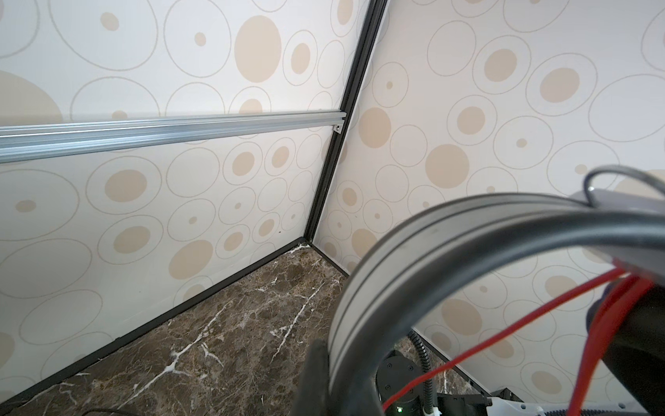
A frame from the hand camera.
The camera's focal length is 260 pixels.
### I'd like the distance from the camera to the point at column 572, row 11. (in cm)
46.1

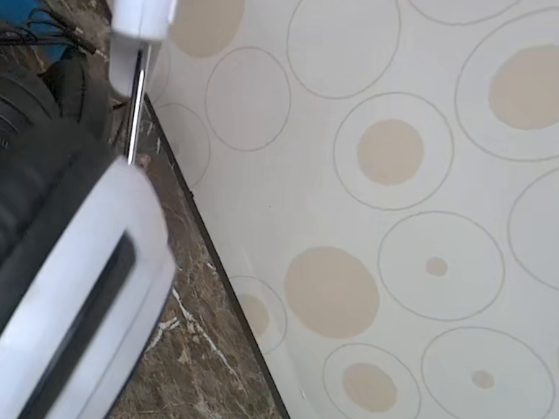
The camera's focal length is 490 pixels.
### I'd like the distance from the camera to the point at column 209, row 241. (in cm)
61.9

